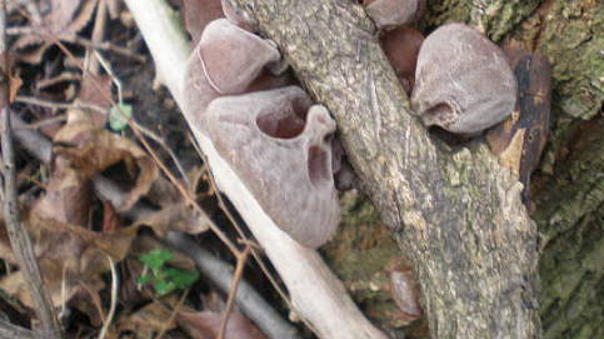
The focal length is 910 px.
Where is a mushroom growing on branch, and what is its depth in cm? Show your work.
Location: (463, 81)
Edges: (440, 26), (483, 129)
Span in the image = √((483 - 440)² + (129 - 26)²) = 112 px
Real span ≈ 3.5 cm
Distance = focal length × real span / span in the image = 910 × 3.5 / 112 = 28.4 cm
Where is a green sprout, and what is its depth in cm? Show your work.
Location: (165, 273)
Edges: (139, 259), (191, 284)
Span in the image = √((191 - 139)² + (284 - 259)²) = 58 px
Real span ≈ 2.5 cm
Distance = focal length × real span / span in the image = 910 × 2.5 / 58 = 39.2 cm
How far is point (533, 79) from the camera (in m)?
0.30
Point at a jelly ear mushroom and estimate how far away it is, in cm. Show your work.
Location: (281, 158)
Edges: (244, 95), (329, 238)
Span in the image = √((329 - 244)² + (238 - 95)²) = 166 px
Real span ≈ 5.0 cm
Distance = focal length × real span / span in the image = 910 × 5.0 / 166 = 27.4 cm
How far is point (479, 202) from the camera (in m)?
0.28
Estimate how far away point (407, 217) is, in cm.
27.9
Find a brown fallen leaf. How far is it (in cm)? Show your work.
Location: (104, 154)
Edges: (61, 128), (150, 184)
Span in the image = √((150 - 61)² + (184 - 128)²) = 105 px
Real span ≈ 4.6 cm
Distance = focal length × real span / span in the image = 910 × 4.6 / 105 = 39.9 cm
